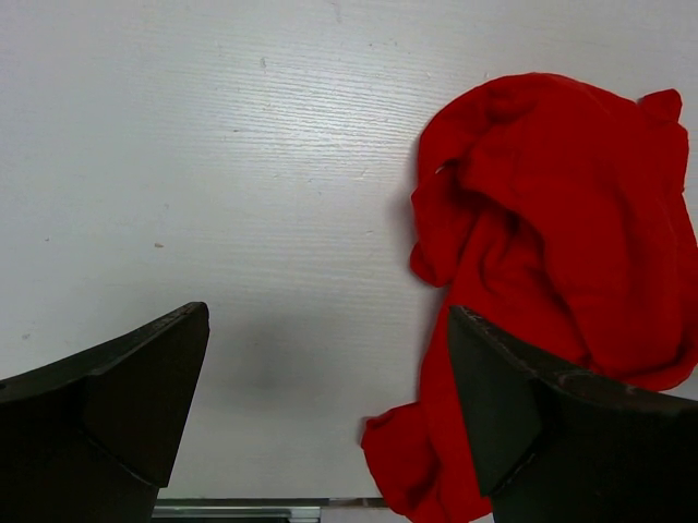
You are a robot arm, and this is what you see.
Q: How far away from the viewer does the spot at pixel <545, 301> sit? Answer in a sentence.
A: Looking through the camera, the spot at pixel <545, 301> is about 31.1 centimetres away.
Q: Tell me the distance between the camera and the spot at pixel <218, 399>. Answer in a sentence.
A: The spot at pixel <218, 399> sits 33.9 centimetres from the camera.
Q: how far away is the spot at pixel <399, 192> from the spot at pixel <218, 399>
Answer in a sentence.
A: The distance separating the spot at pixel <218, 399> and the spot at pixel <399, 192> is roughly 21.6 centimetres.
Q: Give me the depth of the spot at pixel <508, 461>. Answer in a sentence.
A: The spot at pixel <508, 461> appears at a camera distance of 9.4 centimetres.
